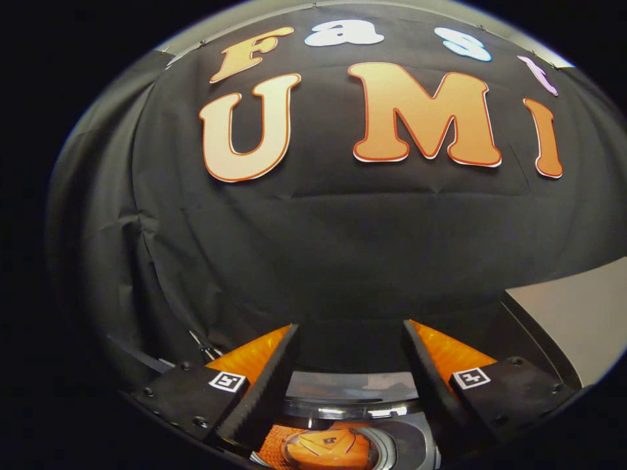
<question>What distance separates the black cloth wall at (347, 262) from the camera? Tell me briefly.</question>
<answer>I'd estimate 51.7 cm.</answer>
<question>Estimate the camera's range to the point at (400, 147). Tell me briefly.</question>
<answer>About 40.4 cm.</answer>
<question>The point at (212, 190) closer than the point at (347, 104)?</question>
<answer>no</answer>
